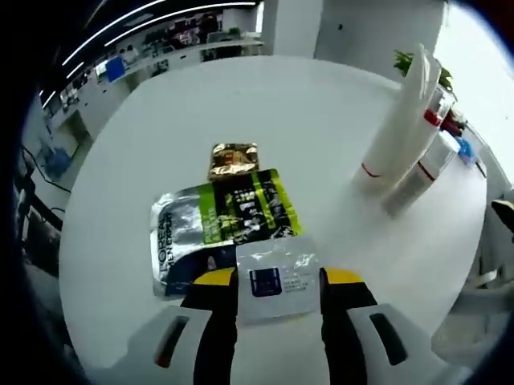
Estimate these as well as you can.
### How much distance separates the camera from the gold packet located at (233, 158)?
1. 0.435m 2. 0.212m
2

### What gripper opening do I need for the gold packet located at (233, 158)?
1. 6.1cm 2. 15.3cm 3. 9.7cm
1

